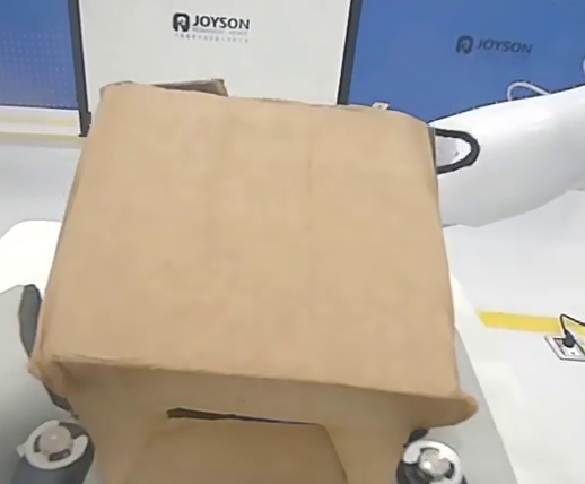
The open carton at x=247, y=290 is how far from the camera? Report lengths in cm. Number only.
10.3
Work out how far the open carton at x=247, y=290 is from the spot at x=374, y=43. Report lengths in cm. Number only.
319.4
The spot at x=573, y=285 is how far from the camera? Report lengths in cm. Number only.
212.2
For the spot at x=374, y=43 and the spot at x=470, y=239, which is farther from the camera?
spot at x=374, y=43
